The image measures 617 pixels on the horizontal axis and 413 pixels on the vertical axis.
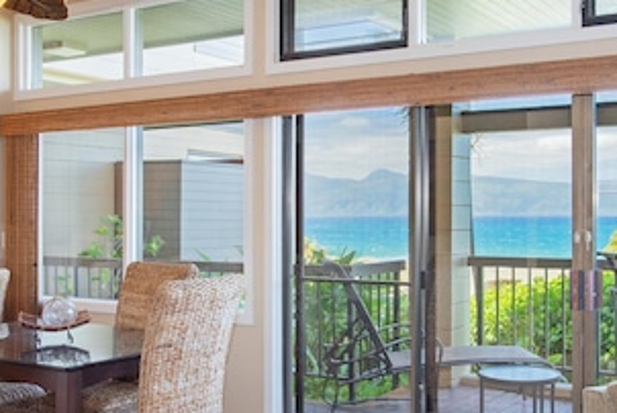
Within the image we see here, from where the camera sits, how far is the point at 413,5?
14.1ft

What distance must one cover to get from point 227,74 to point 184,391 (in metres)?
2.25

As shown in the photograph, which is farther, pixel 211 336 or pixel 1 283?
pixel 1 283

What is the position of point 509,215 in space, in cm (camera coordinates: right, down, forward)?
(107, 5, 410)

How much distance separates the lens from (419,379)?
4317mm

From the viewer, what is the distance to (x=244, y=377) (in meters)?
4.84

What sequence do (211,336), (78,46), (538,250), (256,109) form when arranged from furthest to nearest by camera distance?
1. (78,46)
2. (256,109)
3. (538,250)
4. (211,336)

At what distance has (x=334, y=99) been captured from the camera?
4455 mm

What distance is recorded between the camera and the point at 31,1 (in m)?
4.00

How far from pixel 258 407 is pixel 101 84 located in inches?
95.6

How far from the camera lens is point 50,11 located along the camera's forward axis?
161 inches

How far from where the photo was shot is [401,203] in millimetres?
4408

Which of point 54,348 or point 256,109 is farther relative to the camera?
point 256,109

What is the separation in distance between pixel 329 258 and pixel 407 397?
94 cm

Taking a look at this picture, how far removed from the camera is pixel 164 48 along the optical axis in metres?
5.34

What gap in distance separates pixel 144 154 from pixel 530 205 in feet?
9.11

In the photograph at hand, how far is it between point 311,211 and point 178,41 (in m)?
1.47

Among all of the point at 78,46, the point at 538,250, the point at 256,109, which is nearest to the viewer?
the point at 538,250

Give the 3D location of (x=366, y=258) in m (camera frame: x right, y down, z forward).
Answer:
(0.34, 0.30, 4.56)

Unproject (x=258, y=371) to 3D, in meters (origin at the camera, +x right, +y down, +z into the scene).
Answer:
(-0.30, 1.00, 4.79)

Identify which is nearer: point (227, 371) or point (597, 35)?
point (597, 35)

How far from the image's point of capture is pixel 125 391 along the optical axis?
13.1ft

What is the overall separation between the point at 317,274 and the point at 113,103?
1862mm
